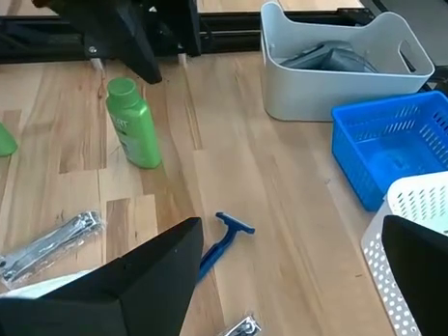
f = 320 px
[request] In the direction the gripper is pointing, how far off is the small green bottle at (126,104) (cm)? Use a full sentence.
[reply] The remaining forward travel before the fingers are even with the small green bottle at (126,104) is 16.3 centimetres.
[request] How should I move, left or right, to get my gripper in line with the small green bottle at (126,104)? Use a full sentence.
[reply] For alignment with the small green bottle at (126,104), the direction of travel is left.
